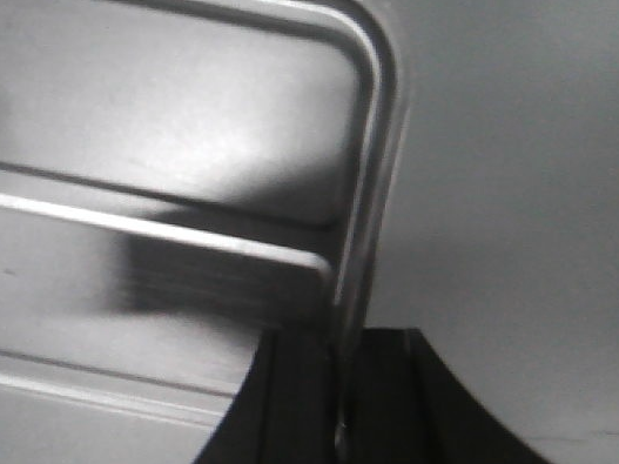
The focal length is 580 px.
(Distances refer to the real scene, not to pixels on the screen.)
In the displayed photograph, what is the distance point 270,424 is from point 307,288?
0.052 m

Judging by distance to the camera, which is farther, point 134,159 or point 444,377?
point 134,159

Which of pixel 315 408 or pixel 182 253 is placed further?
pixel 182 253

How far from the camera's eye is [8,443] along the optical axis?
0.515ft

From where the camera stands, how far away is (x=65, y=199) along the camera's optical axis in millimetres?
135

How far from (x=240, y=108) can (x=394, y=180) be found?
3.8 cm

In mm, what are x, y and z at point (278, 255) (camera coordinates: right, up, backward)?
(-7, -5, -133)

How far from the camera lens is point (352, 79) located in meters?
0.127

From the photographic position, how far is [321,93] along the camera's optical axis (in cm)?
12.8

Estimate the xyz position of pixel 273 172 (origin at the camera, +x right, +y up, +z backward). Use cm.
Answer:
(-0.8, 1.3, -13.0)

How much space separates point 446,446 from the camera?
75 mm

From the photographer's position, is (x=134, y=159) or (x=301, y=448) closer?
(x=301, y=448)

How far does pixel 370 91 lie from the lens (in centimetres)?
12.7

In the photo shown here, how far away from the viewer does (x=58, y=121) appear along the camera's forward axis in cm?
13.1

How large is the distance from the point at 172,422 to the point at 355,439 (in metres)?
0.079

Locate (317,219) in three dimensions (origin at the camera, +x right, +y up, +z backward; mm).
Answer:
(2, 3, -132)

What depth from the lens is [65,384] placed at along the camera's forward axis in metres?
0.149

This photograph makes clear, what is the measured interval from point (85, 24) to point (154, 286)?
5.9cm

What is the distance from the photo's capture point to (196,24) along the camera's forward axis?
12.2 centimetres

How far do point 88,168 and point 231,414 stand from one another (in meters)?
0.073
